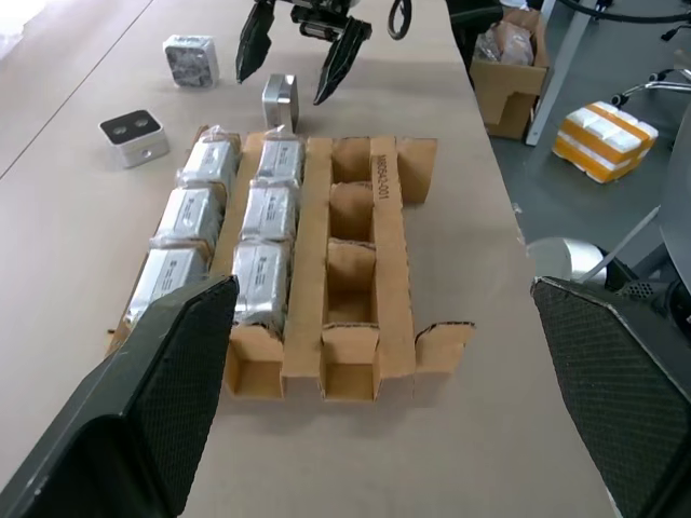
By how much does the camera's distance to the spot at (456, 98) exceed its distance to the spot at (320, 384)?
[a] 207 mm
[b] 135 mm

a

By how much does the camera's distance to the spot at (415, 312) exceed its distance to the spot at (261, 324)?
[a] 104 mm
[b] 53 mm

b

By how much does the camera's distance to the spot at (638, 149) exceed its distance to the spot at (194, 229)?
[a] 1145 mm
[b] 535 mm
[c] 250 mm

a

